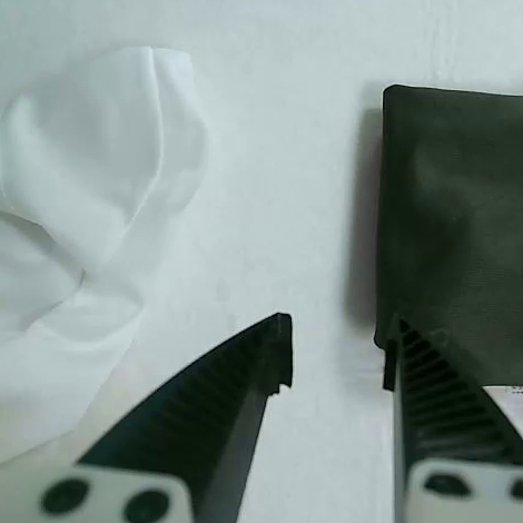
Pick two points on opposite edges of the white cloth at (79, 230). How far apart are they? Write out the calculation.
Real size ≈ 19.1 cm
Opposite edges: (79, 67), (79, 418)
Size in the image = 418 - 67 = 351 px
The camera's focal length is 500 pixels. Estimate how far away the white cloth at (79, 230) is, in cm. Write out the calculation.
Distance from the camera = focal length · real size / size in the image = 500 · 19.1 / 351 = 27.2 cm
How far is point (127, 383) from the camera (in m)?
0.272
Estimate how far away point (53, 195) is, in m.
0.273
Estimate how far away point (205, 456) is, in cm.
8.5
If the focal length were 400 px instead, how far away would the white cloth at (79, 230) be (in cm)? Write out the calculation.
Distance from the camera = focal length · real size / size in the image = 400 · 19.1 / 351 = 21.8 cm
